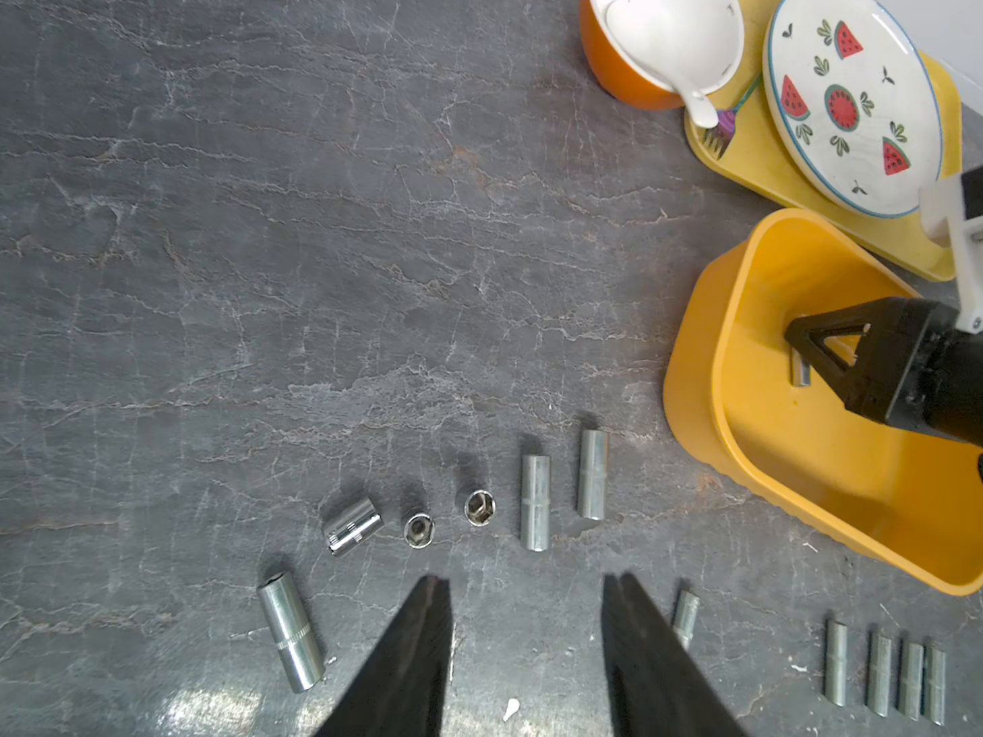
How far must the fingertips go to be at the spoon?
35.8 centimetres
